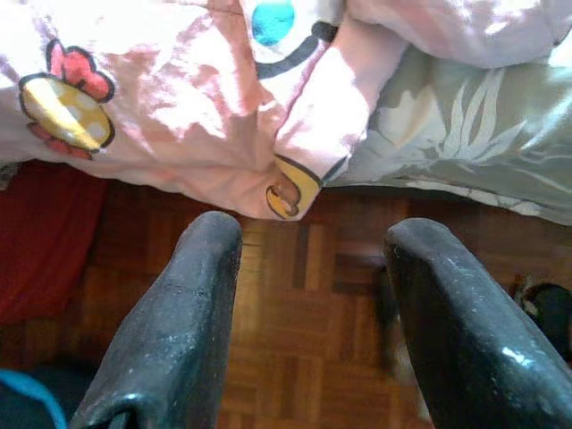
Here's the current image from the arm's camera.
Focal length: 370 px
(1) Is the point at 234,256 more in the foreground than the point at 353,366?
Solution: yes
(2) Using depth, how far is the point at 119,29 from the point at 478,58 (cm)?
Solution: about 23.0 centimetres
(3) Tell me if the point at 59,72 is nearer to the camera than 48 centimetres.
Solution: yes
(4) Work out how far the point at 178,167 is from the camera's viewpoint. Report lengths in cm.
Solution: about 31.4 centimetres
(5) how far is it the point at 353,366 to the point at 59,72
Report lengths in cm.
Solution: about 64.9 centimetres
(6) Please determine how far apart the point at 123,28 and the point at 234,256 are. Report lengths in cm.
Solution: about 22.2 centimetres
(7) Could you check if the point at 478,58 is closer to the camera than 29 centimetres?
Solution: yes
(8) How far into the scene is the point at 123,28, counting from the camera (cm)?
Solution: about 23.8 centimetres
